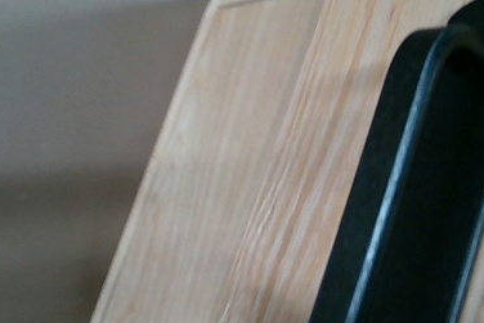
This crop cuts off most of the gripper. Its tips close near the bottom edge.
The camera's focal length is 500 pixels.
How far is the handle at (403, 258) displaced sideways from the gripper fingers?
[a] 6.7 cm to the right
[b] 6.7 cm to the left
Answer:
[a] 6.7 cm to the right
